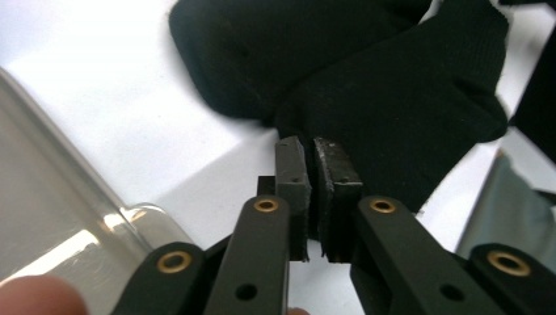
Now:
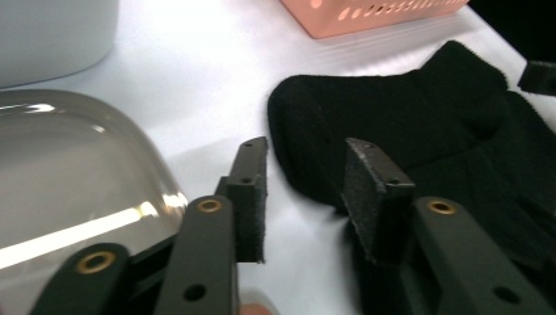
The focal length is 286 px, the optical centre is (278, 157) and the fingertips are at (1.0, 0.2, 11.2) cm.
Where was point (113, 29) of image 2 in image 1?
out of view
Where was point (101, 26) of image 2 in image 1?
out of view
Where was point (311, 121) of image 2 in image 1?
[221, 35]
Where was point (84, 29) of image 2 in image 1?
out of view
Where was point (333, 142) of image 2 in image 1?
[252, 55]
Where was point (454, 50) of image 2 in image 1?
out of view
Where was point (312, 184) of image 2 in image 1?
[232, 99]
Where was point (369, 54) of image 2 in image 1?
out of view
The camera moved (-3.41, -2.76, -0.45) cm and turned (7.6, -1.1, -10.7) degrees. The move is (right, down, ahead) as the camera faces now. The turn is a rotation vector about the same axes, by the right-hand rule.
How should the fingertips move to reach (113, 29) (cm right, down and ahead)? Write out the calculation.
Match in image 1: out of view, so can't triangulate
Depth ≈ 11.6 cm
Right of the camera ≈ -6.8 cm
Down from the camera ≈ -5.3 cm
Offset = (right, down, depth) - fingertips = (-6.8, -5.3, 11.6) - (1.0, 0.2, 11.2) = (-7.8, -5.5, 0.4) cm
Between the fingers? no
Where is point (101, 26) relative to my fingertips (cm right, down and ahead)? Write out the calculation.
Match in image 1: out of view, so can't triangulate
Depth ≈ 10.6 cm
Right of the camera = (x - centre x) · depth / focal length = (101 - 278) · 10.6 / 286 = -6.6 cm
Down from the camera = (y - centre y) · depth / focal length = (26 - 157) · 10.6 / 286 = -4.9 cm
Offset = (right, down, depth) - fingertips = (-6.6, -4.9, 10.6) - (1.0, 0.2, 11.2) = (-7.6, -5.1, -0.6) cm
Between the fingers? no
